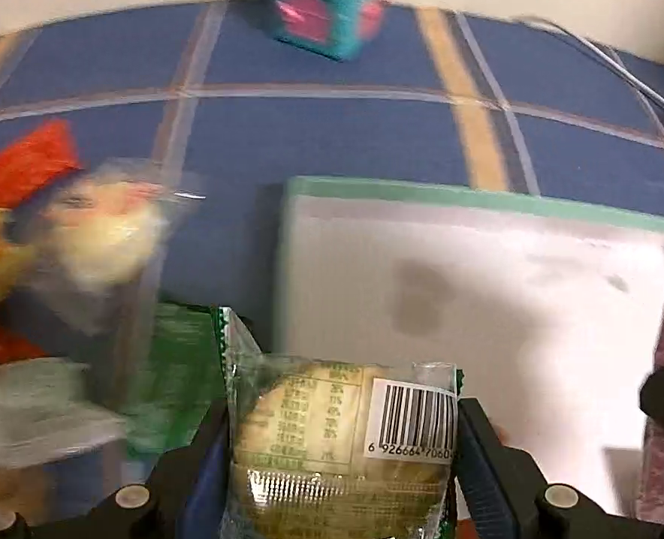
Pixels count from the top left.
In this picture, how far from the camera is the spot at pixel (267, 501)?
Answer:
Its depth is about 9.5 cm.
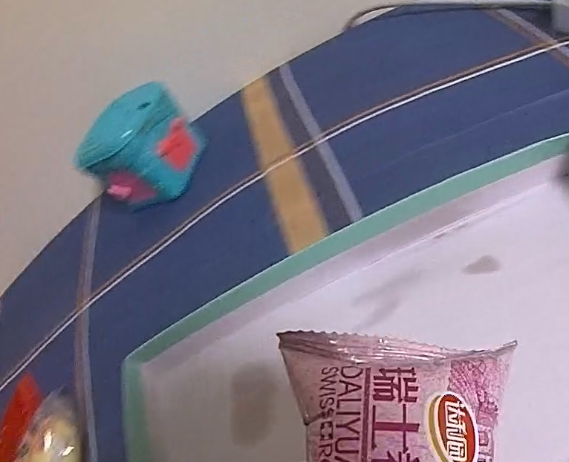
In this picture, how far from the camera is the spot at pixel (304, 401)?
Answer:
Its depth is about 10.0 cm.
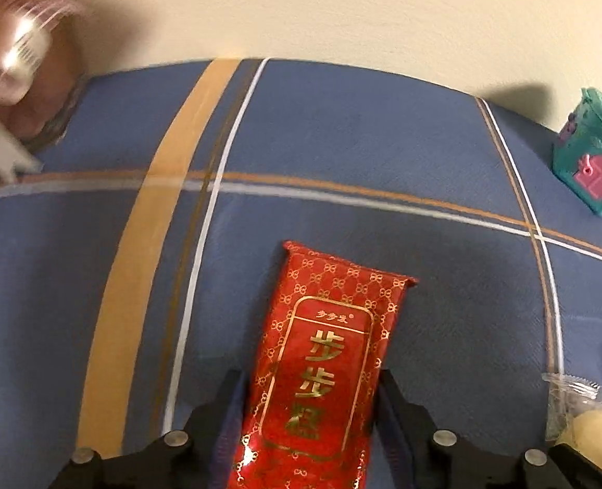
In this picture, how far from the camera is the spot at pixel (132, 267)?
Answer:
Its depth is about 13.6 cm.
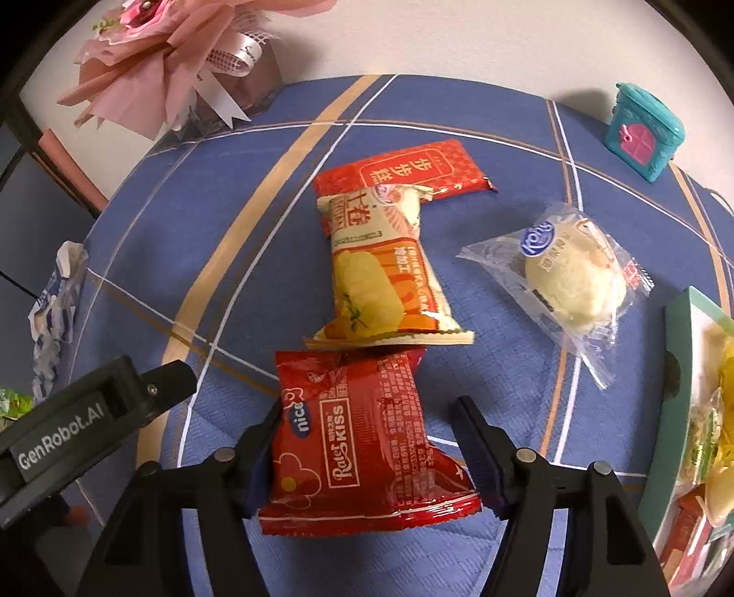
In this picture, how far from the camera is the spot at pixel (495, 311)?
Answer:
Its depth is about 13.4 cm.
